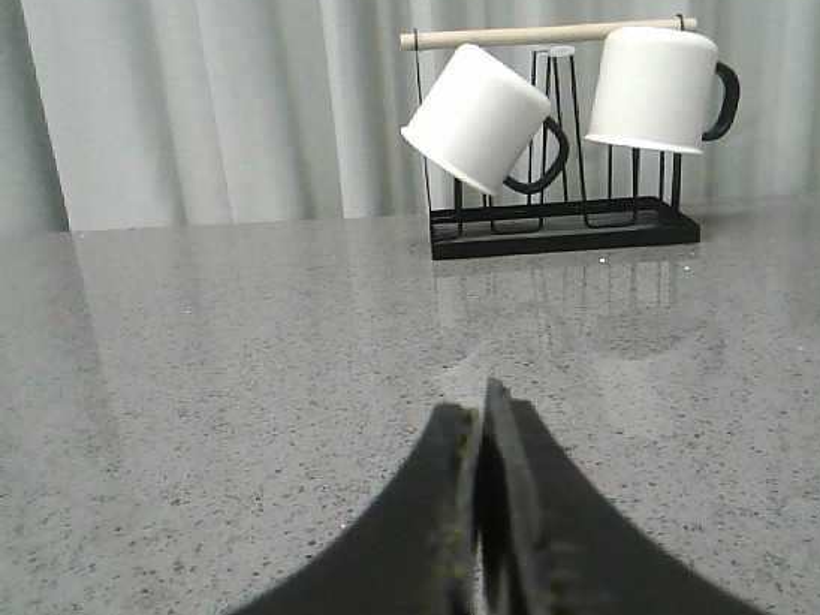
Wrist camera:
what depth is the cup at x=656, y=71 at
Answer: I'd estimate 54cm.
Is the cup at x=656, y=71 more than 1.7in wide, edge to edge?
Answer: yes
